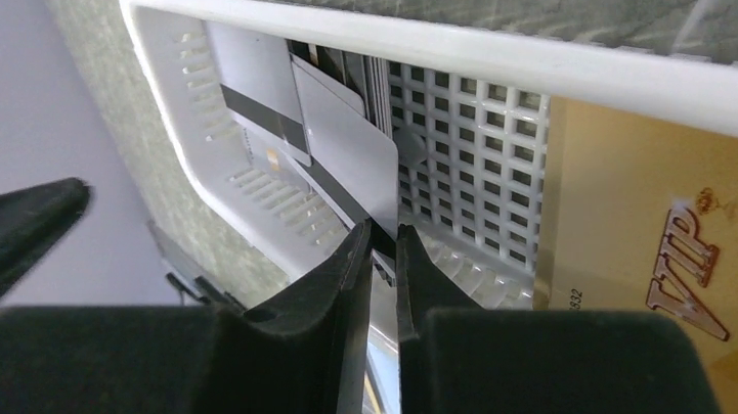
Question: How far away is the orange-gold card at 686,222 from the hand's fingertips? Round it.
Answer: 0.09 m

